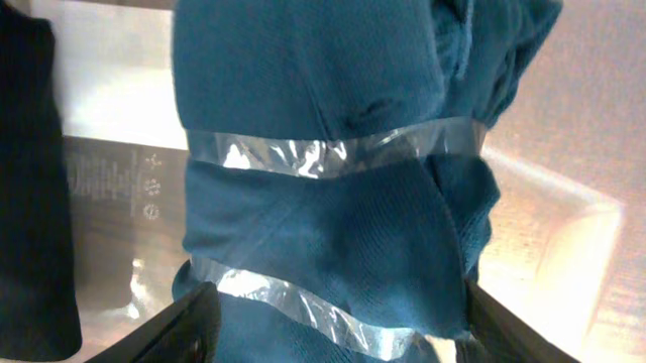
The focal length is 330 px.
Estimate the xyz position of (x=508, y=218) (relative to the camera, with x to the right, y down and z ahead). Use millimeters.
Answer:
(105, 21, 182)

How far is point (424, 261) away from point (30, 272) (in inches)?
7.60

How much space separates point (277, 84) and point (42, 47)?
155 mm

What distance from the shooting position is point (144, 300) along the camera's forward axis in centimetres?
21.2

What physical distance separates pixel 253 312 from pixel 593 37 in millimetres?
204

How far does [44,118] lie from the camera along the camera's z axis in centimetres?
17.2

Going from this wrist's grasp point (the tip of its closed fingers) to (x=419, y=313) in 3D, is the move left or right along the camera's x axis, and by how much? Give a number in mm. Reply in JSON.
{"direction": "right", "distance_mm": 27}

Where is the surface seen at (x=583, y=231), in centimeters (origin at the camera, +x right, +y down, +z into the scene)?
(14.6, 2.8, 18.0)

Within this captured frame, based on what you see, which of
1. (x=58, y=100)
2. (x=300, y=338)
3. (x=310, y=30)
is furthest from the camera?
(x=58, y=100)

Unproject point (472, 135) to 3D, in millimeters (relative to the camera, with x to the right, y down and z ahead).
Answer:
(48, -14, 103)

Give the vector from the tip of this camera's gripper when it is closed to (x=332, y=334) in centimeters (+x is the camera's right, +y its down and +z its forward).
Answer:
(0.5, 1.9, 2.0)

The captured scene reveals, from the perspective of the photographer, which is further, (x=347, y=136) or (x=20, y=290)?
(x=20, y=290)

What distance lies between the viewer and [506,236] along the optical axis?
0.18 meters

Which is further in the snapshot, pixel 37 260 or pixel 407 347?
pixel 37 260

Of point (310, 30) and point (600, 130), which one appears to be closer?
point (310, 30)

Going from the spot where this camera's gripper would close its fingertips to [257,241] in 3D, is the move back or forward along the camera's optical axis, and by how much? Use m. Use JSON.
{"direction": "forward", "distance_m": 0.027}

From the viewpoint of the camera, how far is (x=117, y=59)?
0.18 metres

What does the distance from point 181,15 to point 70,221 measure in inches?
5.73

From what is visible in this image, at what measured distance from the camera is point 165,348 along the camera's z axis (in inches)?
2.60

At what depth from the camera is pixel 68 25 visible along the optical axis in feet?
0.58

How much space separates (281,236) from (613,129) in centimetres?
17.9

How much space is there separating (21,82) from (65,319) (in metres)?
0.13

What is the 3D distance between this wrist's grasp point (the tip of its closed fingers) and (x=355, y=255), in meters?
0.02

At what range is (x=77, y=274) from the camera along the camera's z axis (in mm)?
213

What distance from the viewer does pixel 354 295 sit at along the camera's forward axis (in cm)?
9.9

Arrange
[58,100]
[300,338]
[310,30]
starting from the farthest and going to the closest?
1. [58,100]
2. [300,338]
3. [310,30]

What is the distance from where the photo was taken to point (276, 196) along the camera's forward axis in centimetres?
11.4
